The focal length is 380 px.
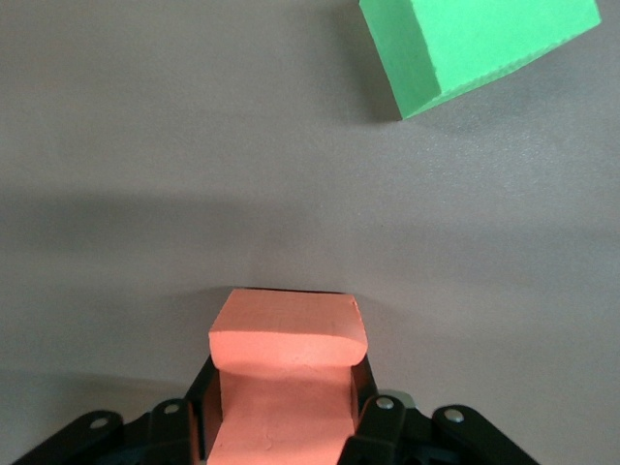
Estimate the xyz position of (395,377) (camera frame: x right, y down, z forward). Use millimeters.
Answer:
(48, 82, 213)

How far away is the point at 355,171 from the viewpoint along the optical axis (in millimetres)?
197

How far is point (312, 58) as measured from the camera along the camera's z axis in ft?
0.621

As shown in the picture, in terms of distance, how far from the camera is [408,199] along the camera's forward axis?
0.199 metres

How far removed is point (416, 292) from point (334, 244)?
0.052m

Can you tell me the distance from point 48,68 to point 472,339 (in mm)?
269

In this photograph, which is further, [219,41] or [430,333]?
[430,333]

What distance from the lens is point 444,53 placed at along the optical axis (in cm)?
13.3

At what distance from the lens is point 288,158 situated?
0.645 ft

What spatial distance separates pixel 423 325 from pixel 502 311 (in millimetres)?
44

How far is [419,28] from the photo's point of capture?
0.132 metres

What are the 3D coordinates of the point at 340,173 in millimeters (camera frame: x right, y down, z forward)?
(15, -32, 197)

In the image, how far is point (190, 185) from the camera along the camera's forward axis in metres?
0.199

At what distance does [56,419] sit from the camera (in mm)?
218

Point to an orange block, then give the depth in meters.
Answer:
[287, 373], 0.135 meters

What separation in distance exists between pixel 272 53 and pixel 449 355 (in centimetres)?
18.9
